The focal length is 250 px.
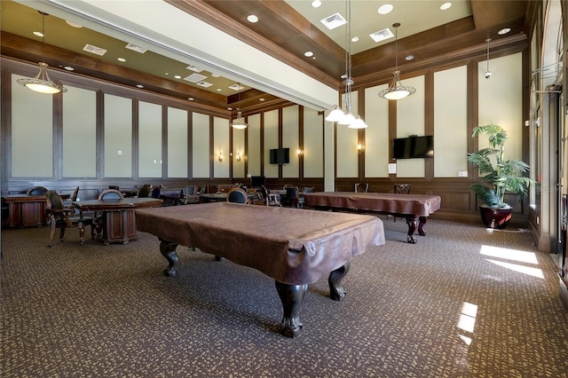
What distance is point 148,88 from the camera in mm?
8656

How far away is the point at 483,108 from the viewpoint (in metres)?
6.05

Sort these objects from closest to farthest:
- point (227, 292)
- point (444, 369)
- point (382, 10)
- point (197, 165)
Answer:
point (444, 369) < point (227, 292) < point (382, 10) < point (197, 165)

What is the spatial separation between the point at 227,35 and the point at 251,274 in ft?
14.9

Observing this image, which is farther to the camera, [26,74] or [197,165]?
[197,165]

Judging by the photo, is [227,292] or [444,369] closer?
[444,369]

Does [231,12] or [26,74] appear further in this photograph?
[26,74]

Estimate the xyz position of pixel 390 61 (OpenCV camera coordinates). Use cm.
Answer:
(286, -343, 681)

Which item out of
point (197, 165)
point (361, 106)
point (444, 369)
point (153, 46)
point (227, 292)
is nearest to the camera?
point (444, 369)

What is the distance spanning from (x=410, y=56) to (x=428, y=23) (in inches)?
37.5

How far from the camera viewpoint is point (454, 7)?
503 centimetres

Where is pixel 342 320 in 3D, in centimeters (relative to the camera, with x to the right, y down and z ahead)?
(45, 103, 198)

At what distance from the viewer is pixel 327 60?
6.72 m

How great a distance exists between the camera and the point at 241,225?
6.53ft

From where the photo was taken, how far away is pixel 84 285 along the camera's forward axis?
2.67 meters

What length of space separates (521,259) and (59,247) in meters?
6.93

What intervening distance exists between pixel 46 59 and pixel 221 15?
5197mm

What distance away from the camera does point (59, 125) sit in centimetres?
711

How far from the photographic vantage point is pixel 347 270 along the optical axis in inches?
89.3

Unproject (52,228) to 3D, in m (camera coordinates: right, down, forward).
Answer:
(-3.84, 0.66, 4.20)

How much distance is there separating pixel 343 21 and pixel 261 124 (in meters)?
5.89

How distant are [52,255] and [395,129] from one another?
7.99m

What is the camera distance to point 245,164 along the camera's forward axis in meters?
11.5
